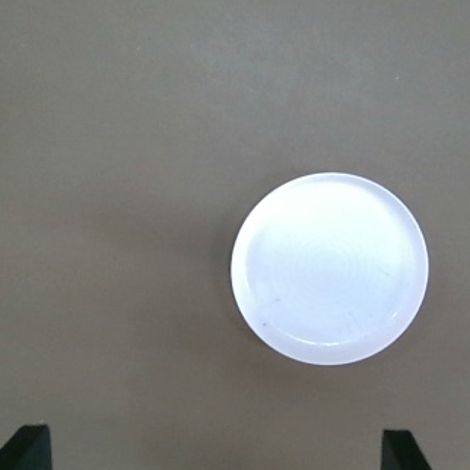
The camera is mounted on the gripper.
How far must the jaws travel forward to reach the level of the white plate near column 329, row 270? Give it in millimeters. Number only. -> 384
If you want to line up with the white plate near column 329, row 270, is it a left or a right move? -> right
